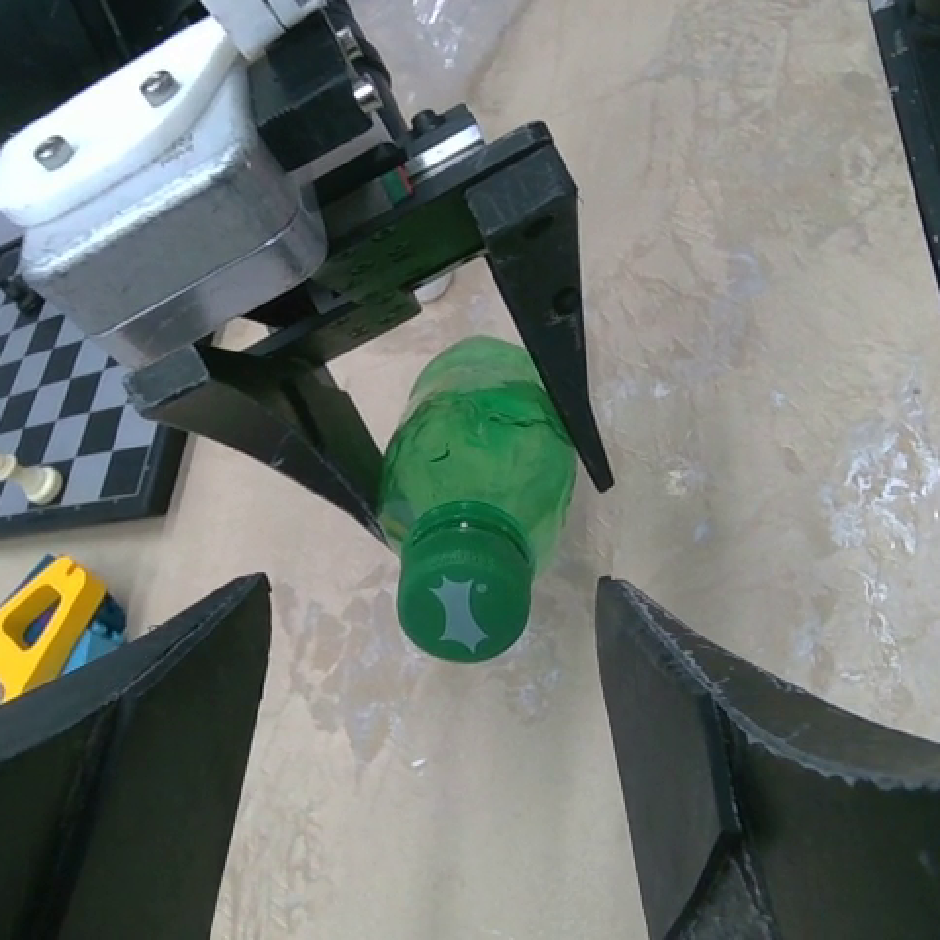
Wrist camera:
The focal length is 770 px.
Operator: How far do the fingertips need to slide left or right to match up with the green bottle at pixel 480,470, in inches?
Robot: Right by 0.4 in
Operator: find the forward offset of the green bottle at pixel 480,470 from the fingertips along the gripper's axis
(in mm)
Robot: 54 mm
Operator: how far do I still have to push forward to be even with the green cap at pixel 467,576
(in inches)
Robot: 0.5 in
